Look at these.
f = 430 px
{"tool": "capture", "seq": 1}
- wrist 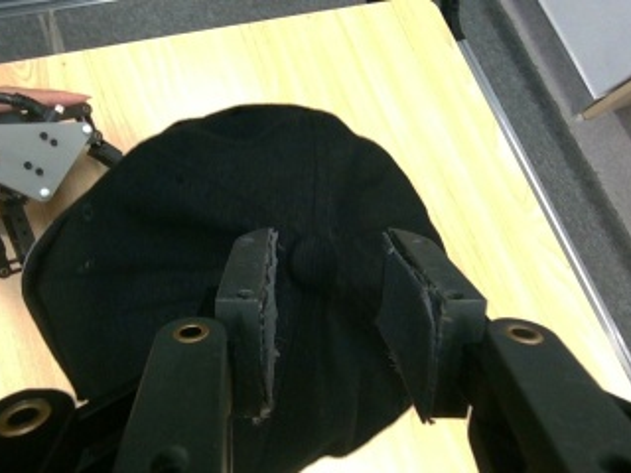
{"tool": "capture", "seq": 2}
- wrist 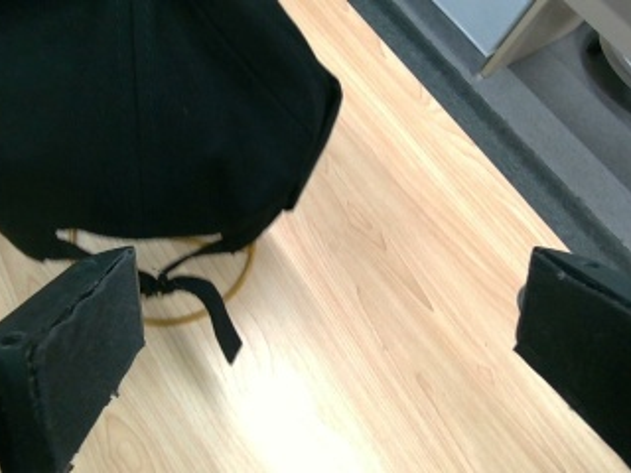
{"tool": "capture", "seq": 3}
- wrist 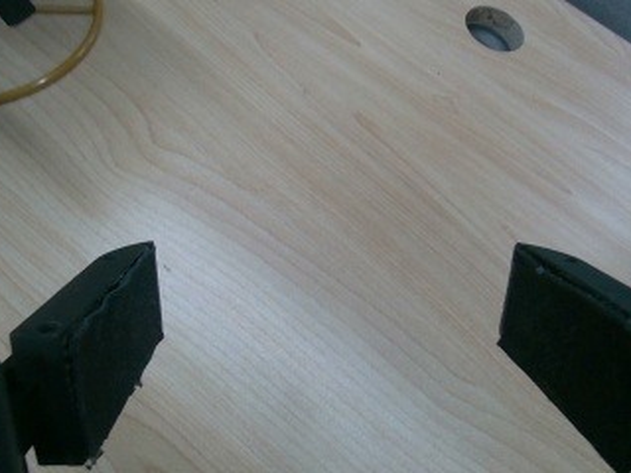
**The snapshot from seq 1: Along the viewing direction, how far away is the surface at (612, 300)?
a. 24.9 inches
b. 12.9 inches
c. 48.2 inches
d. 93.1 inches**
c. 48.2 inches

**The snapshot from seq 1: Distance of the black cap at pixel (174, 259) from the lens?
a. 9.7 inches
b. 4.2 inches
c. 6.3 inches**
c. 6.3 inches

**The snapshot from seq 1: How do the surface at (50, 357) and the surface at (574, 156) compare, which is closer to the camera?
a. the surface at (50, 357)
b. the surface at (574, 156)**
a. the surface at (50, 357)

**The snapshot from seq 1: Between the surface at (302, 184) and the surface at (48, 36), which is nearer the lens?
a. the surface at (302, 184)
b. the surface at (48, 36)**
a. the surface at (302, 184)

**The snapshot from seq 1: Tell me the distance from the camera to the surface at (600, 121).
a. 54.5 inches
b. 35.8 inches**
a. 54.5 inches

